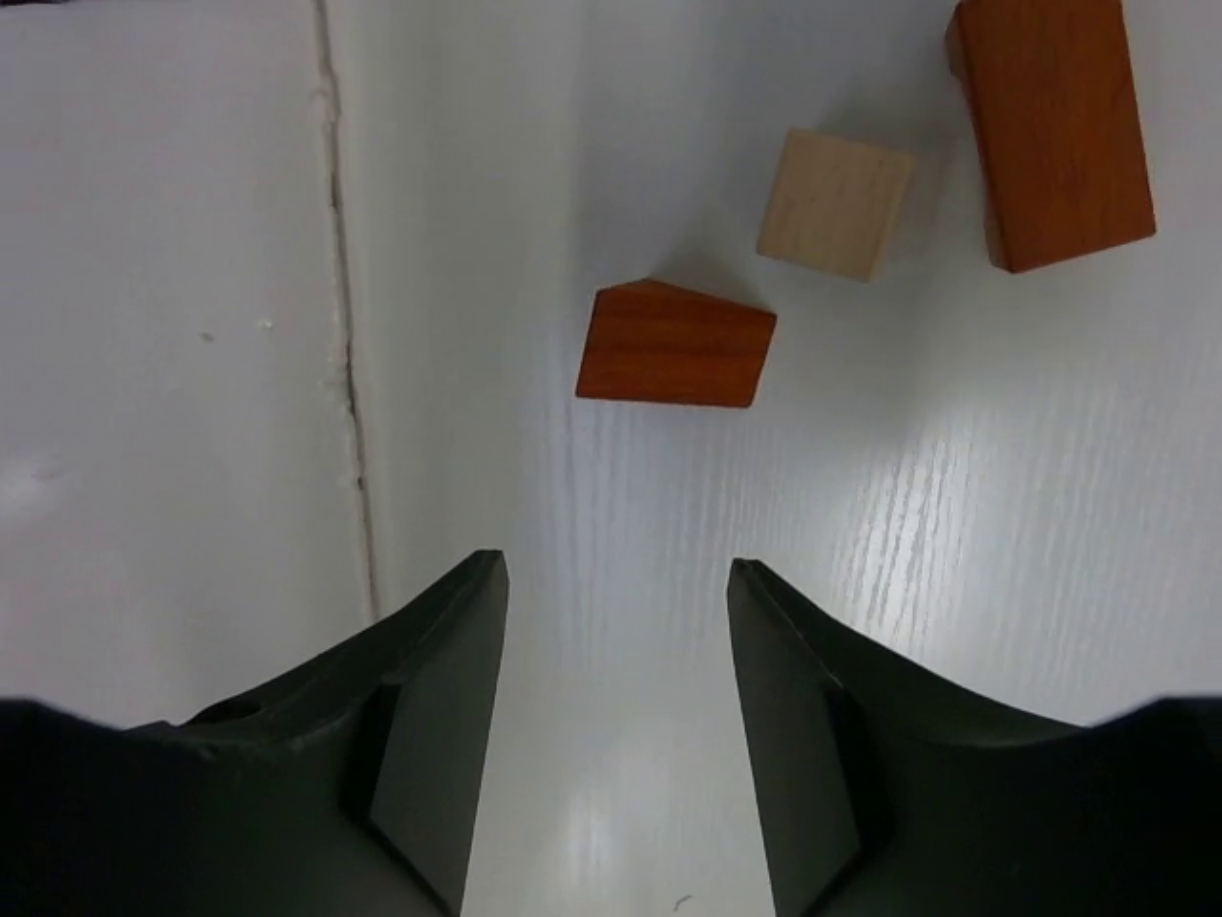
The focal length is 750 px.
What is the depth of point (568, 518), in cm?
25.7
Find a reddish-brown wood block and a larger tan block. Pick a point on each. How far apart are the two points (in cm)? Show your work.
Reddish-brown wood block: at (673, 344), depth ≈ 20.5 cm
Larger tan block: at (837, 190), depth ≈ 17.5 cm
Offset in the image plane ≈ 4.8 cm
Depth offset = 20.5 - 17.5 = 3.0 cm
Distance = √(offset in the image plane² + depth offset²) = √(4.8² + 3.0²) = 5.7 cm
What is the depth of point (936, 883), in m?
0.057
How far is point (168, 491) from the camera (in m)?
0.304
